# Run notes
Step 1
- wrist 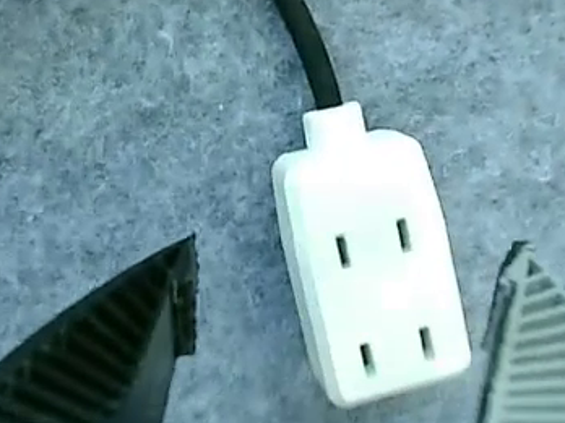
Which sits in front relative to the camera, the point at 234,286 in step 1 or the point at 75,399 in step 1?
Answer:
The point at 75,399 in step 1.
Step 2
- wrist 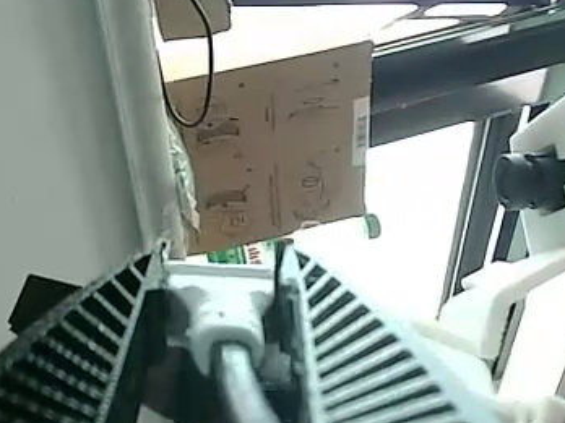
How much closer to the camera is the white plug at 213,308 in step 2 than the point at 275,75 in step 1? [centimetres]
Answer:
2.7 cm.
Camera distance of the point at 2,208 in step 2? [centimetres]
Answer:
Roughly 51.8 cm.
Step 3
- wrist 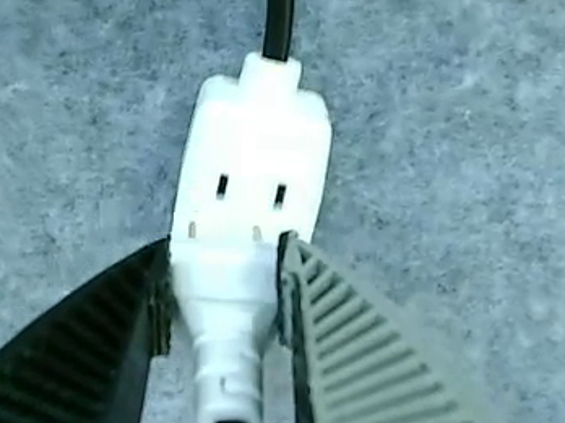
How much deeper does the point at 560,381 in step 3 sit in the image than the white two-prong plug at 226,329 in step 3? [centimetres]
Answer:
Roughly 8.0 cm.
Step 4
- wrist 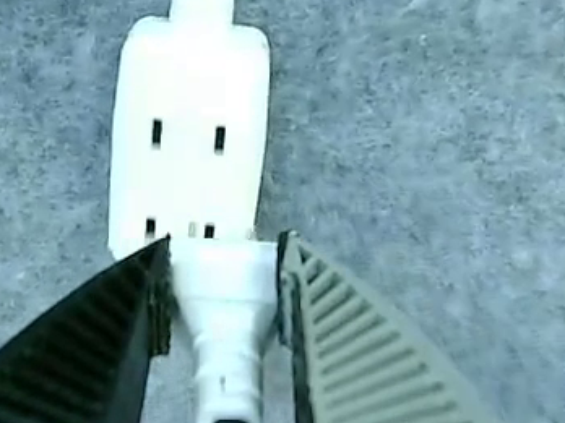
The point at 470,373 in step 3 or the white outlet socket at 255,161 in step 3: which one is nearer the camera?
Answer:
The white outlet socket at 255,161 in step 3.
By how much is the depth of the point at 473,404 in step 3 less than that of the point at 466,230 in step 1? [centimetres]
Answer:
7.7 cm.
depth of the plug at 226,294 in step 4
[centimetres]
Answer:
Roughly 13.1 cm.
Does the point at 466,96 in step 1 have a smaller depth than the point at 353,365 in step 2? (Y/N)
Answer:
N.
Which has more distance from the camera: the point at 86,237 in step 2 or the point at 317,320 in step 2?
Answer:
The point at 86,237 in step 2.
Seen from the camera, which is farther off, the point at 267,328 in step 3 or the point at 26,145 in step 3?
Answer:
The point at 26,145 in step 3.
